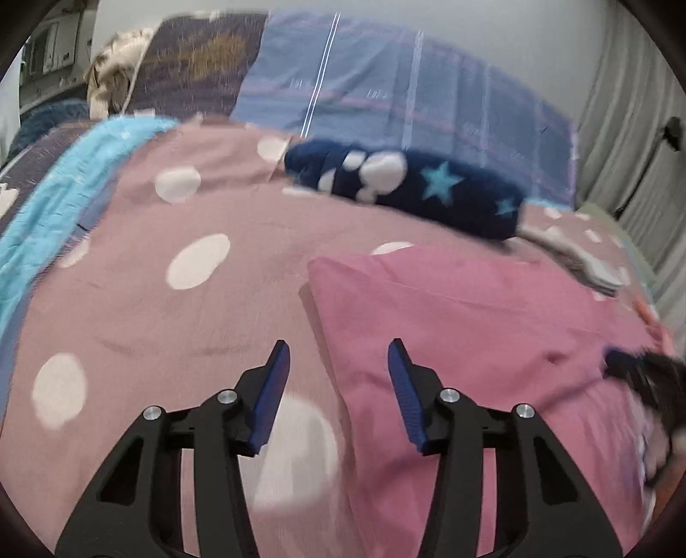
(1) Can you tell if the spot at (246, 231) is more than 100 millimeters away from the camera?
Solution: Yes
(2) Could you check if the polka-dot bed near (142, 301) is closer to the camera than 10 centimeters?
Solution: No
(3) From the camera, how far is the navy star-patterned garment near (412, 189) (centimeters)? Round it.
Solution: 32 centimeters
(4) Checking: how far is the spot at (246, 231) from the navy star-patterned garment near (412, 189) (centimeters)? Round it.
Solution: 21 centimeters
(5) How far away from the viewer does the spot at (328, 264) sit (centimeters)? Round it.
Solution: 23 centimeters
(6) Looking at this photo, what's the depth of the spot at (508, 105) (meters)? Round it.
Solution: 0.72 meters
